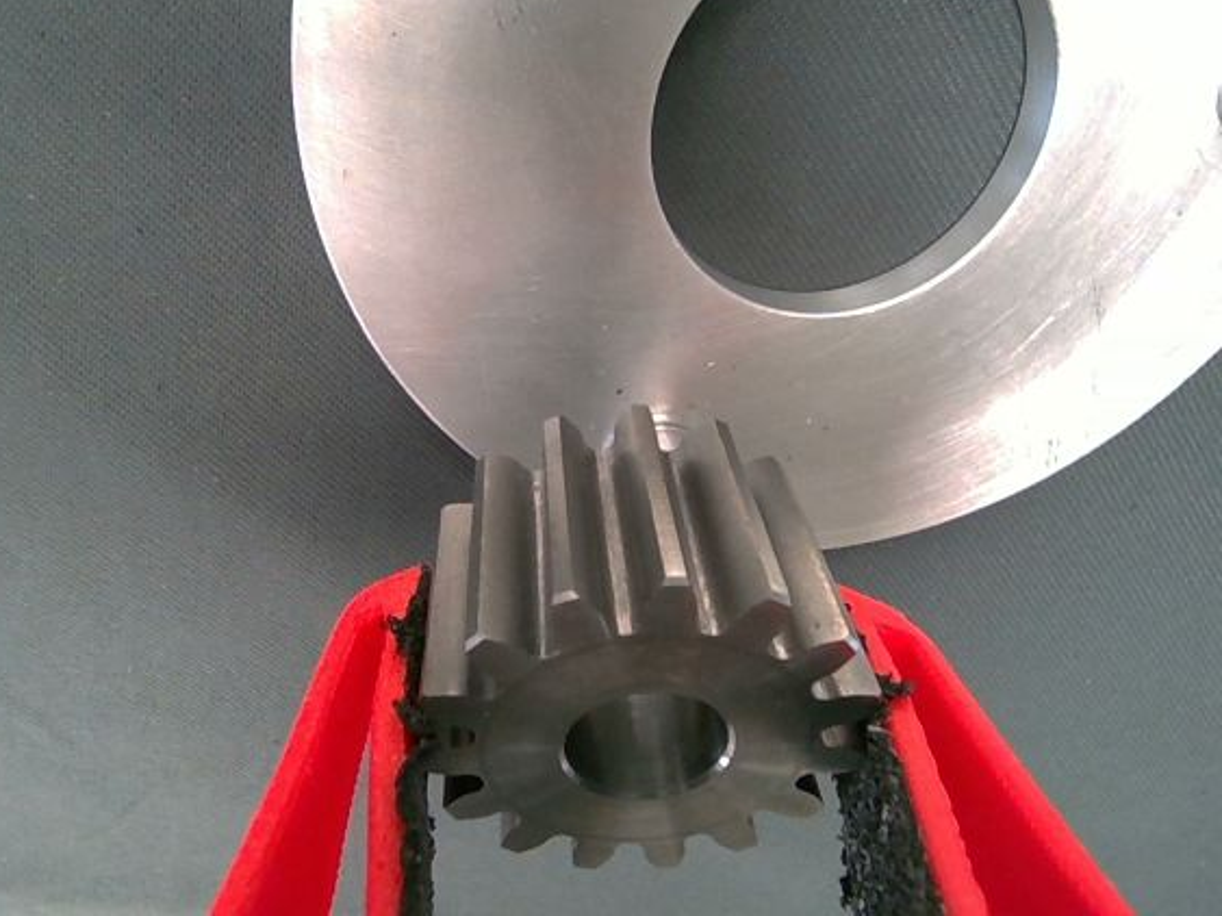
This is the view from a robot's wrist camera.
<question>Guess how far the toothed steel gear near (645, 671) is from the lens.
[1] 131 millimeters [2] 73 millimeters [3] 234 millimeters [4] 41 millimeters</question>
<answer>2</answer>
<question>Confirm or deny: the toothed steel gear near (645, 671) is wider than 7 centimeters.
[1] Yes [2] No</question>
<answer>2</answer>
